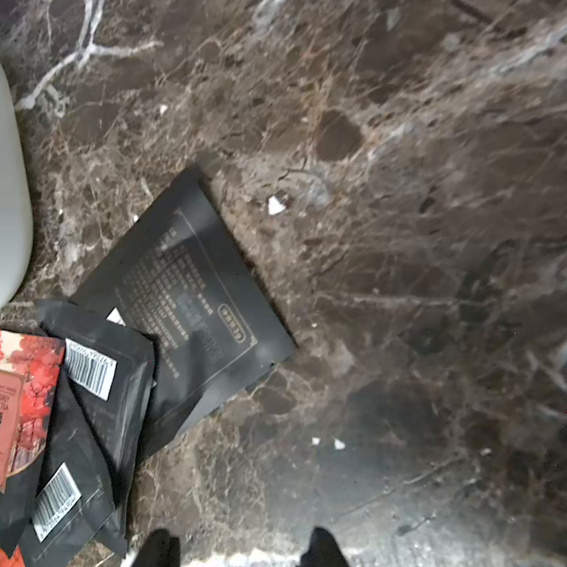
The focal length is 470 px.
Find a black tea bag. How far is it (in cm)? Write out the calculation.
Pixel: (171, 283)
Edge pixels: (125, 235), (219, 404)
Apparent size = √((219 - 125)² + (404 - 235)²) = 193 px
True size ≈ 7.8 cm
Depth = focal length · true size / apparent size = 470 · 7.8 / 193 = 19.0 cm
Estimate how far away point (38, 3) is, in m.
0.242
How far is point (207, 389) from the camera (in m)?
0.176
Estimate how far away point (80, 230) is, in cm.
21.9
